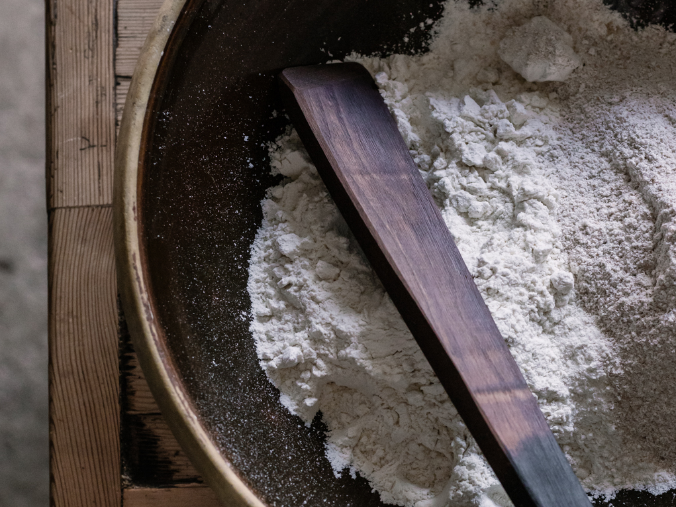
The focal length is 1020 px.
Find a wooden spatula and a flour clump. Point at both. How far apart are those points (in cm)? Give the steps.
Wooden spatula: at (479, 367), depth ≈ 38.6 cm
Flour clump: at (539, 51), depth ≈ 43.6 cm
Gap in the image plane ≈ 13.8 cm
Depth gap = 43.6 - 38.6 = 5.0 cm
Straight-line distance = √(gap in the image plane² + depth gap²) = √(13.8² + 5.0²) = 14.7 cm
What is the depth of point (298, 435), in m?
0.42
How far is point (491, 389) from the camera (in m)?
0.38
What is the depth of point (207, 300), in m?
0.41
